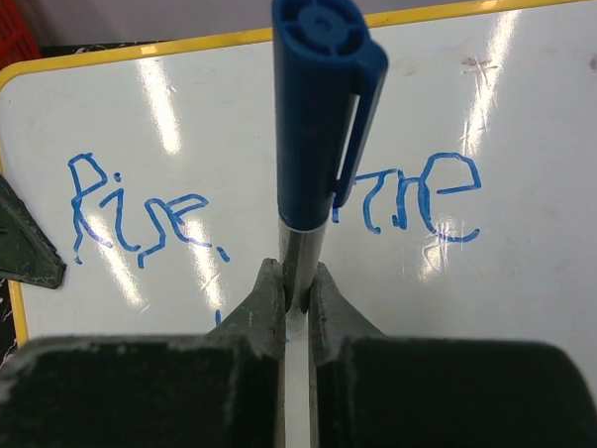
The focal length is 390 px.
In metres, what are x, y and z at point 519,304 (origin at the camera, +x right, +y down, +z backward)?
(0.102, 0.037, -0.175)

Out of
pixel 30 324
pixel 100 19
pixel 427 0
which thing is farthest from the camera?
pixel 100 19

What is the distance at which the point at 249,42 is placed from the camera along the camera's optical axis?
0.595 ft

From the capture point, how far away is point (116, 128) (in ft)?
0.63

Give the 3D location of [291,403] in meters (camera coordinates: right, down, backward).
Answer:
(-0.003, 0.089, -0.191)

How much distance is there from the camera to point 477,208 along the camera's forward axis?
6.92 inches

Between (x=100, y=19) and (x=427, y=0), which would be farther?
(x=100, y=19)

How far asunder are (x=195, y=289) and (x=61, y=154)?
97 millimetres

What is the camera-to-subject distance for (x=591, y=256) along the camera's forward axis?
170mm

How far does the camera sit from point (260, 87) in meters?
0.18

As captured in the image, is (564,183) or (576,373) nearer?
(576,373)

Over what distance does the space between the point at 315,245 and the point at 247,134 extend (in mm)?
114

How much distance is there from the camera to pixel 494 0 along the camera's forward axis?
168 mm

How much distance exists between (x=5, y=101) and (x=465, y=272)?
9.62 inches

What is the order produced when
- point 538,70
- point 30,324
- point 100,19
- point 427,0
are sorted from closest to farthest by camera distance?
point 538,70 < point 30,324 < point 427,0 < point 100,19

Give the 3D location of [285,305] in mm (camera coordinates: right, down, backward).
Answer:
(-4, 27, -126)

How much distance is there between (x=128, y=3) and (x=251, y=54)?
511mm

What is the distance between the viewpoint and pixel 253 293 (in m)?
0.11

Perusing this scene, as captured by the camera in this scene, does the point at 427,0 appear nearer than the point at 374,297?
No

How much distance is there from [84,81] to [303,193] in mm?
177

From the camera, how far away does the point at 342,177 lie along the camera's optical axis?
0.06 meters

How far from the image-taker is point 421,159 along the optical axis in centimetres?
17.7

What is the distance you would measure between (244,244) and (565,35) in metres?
0.17
